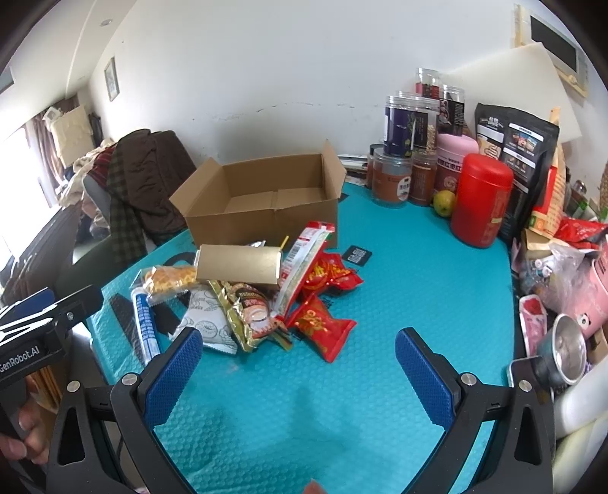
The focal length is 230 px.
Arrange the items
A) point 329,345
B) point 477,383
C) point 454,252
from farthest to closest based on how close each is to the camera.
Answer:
1. point 454,252
2. point 329,345
3. point 477,383

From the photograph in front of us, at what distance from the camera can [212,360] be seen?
0.782 feet

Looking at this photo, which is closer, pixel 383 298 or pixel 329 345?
pixel 329 345

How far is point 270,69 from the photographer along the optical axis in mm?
566

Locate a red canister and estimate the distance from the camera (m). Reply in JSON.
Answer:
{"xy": [481, 200], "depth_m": 0.283}

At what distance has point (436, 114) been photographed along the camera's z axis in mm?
320

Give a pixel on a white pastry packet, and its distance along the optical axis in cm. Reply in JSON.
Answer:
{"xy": [206, 322], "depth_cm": 23.6}

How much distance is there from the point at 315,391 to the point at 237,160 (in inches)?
36.55

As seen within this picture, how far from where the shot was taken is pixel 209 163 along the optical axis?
17.58 inches

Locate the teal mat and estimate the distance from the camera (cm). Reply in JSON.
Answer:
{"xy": [417, 288], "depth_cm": 29.0}

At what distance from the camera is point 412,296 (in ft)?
0.924

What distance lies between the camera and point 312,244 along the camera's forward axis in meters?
0.286

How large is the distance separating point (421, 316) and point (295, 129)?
66.8cm

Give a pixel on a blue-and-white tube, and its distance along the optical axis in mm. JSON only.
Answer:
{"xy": [146, 326], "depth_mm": 245}

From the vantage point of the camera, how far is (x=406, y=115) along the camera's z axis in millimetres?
318

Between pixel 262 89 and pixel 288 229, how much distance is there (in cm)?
61.8

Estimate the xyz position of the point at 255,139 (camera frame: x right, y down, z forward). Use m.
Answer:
(-0.168, -0.452, 0.787)

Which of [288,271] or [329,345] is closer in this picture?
[329,345]

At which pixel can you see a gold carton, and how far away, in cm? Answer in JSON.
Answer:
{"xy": [240, 264], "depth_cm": 26.1}

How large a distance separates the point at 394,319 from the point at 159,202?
33.96 inches

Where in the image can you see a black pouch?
[520, 152]

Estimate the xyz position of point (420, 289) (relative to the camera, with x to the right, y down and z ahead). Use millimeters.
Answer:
(164, 41, 288)

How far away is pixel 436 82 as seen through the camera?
0.345 m
